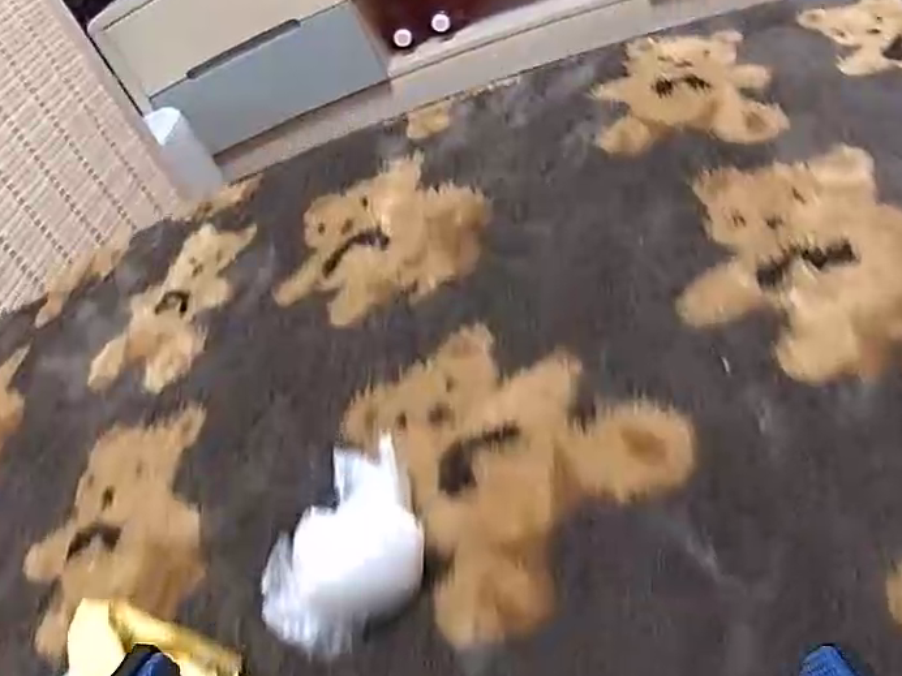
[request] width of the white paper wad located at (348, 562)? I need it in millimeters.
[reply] 41
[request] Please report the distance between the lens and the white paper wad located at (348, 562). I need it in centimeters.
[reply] 22.3
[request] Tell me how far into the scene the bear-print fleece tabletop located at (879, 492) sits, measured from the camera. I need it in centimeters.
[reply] 19.8
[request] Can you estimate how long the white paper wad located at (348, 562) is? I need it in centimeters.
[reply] 6.4
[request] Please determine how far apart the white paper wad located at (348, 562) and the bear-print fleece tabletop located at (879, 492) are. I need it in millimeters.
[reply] 149
